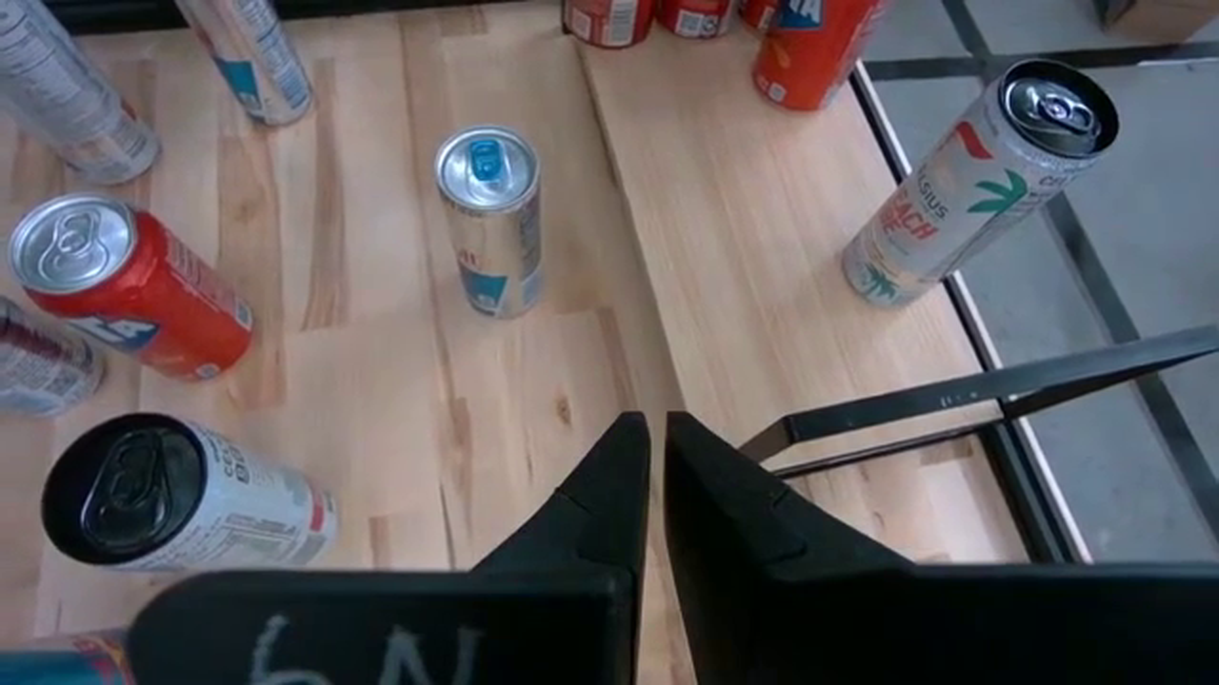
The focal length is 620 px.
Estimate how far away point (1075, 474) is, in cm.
130.5
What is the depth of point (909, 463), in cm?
40.9
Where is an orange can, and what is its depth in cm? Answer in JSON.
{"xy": [819, 31], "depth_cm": 38.3}
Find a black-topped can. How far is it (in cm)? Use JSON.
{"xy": [1031, 136], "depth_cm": 26.3}
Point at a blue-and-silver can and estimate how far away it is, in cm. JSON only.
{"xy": [488, 172], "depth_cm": 30.9}
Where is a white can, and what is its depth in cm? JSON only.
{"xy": [61, 97], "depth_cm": 36.3}
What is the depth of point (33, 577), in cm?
34.0
